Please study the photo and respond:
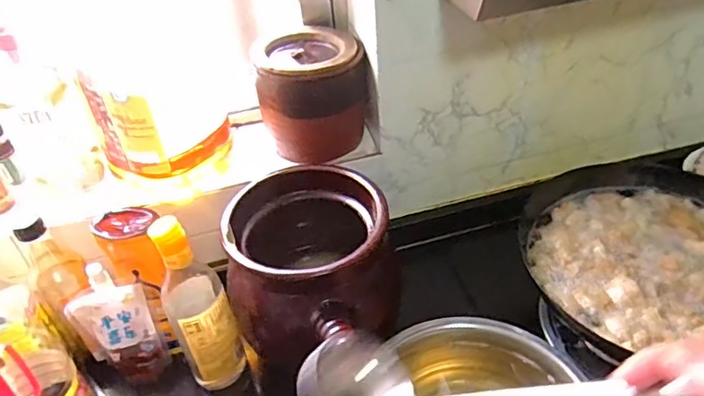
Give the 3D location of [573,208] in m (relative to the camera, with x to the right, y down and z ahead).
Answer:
(0.307, 0.014, 0.778)

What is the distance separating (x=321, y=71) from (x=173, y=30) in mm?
209

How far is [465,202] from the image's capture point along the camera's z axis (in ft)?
3.00

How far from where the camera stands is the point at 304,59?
755mm

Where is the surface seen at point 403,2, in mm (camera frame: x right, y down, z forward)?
(62, -236, 675)

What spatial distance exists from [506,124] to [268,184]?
38.7cm

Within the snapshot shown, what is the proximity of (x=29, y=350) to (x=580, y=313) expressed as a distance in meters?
0.65

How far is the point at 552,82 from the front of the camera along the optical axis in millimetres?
824

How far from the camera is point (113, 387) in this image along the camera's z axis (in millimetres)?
784

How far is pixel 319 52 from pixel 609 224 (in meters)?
0.45

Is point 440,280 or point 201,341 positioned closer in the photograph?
point 201,341

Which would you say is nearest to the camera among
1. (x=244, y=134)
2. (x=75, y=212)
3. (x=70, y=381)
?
(x=70, y=381)

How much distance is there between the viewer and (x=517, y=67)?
0.79m

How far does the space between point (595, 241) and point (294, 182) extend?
39.2 cm

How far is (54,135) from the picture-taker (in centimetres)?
71.7

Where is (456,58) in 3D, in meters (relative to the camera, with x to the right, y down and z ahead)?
(0.139, -0.186, 0.748)

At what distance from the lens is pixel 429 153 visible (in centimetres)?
83.7

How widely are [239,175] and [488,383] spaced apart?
1.406 ft

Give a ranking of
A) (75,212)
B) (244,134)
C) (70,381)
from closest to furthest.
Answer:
(70,381) → (75,212) → (244,134)

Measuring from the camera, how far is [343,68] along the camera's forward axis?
28.58 inches

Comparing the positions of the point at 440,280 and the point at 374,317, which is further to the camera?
the point at 440,280

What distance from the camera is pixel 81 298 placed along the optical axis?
2.193 feet
